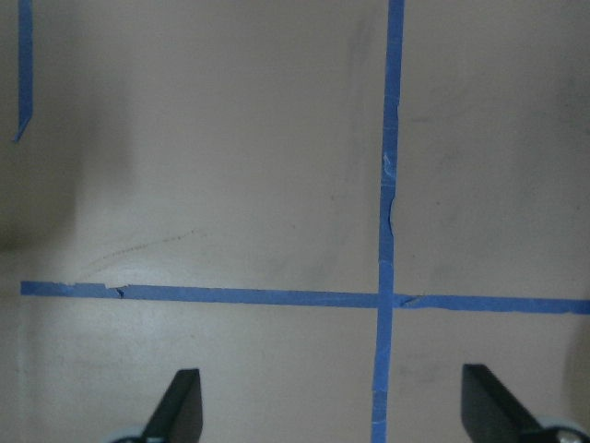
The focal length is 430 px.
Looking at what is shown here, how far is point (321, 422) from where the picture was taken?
29.3cm

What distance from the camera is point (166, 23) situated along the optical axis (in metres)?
0.277

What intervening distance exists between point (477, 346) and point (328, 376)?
101 mm

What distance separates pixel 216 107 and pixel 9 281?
185mm

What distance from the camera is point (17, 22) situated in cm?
28.0

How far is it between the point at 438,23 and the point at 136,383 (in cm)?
31.1

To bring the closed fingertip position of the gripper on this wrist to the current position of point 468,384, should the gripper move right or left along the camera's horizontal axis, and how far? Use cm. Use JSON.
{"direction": "right", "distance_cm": 4.4}

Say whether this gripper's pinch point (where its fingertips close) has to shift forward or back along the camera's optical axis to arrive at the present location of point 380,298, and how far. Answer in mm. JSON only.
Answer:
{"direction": "forward", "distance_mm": 126}

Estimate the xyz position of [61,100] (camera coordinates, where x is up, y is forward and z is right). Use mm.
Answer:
(80, 283, -156)

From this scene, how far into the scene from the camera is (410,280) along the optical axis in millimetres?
284

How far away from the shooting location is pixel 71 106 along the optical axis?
0.283 metres

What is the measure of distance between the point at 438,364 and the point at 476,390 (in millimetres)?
165

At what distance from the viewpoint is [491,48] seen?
0.892ft

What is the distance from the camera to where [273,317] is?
289 millimetres

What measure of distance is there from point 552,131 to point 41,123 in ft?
1.096

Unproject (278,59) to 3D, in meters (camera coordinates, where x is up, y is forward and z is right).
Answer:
(0.104, 0.276, -0.012)

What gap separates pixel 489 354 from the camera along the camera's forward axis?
0.286m

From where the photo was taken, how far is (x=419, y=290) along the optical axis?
0.285 meters

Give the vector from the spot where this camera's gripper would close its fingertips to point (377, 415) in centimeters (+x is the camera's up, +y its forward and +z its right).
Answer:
(-7.4, 13.1, 4.3)

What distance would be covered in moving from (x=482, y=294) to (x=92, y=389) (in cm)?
27.3

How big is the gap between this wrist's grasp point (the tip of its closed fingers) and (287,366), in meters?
0.138

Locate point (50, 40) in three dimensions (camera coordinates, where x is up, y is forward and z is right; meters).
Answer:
(0.119, 0.280, -0.162)
